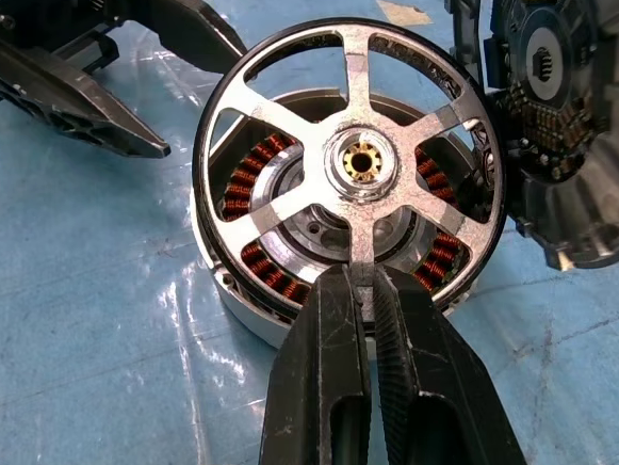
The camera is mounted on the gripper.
Calculate the distance from the spoked rotor at (x=361, y=160) to point (x=77, y=116). [cm]
=> Approx. 9.2 cm.
What's the straight distance from point (x=143, y=401) over to point (x=345, y=47) (cm)?
=> Approx. 11.6 cm.
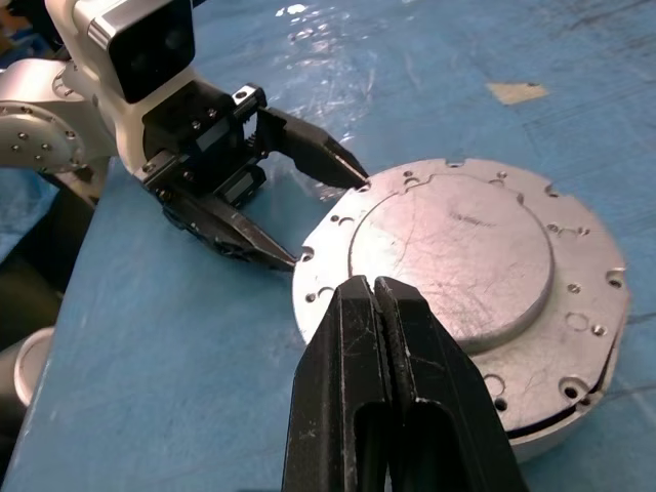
Calculate the distance from the lid at (x=461, y=265) to point (x=30, y=340). [cm]
=> Approx. 34.1 cm.
What's the straight distance from point (x=560, y=381) over to point (x=327, y=91) (cm)?
=> Approx. 24.5 cm.
